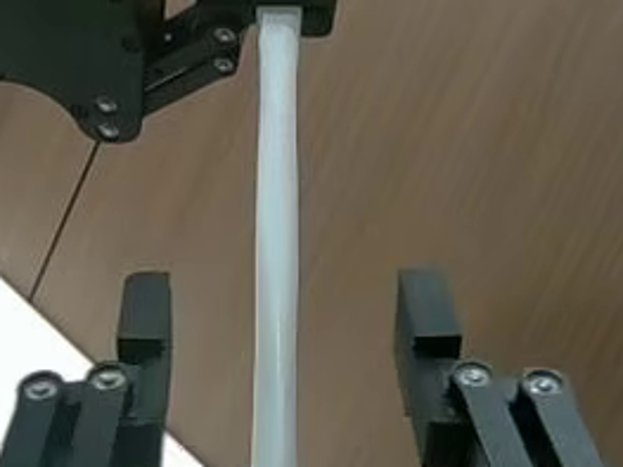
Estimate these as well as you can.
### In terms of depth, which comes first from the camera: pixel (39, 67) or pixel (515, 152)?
pixel (39, 67)

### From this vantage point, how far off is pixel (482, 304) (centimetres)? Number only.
54.7

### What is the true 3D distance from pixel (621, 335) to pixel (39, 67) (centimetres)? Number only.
35.6

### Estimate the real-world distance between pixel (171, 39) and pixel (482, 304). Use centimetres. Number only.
34.3

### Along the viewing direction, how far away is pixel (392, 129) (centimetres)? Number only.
62.1

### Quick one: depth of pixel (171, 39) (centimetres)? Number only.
24.5

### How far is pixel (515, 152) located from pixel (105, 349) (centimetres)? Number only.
41.1

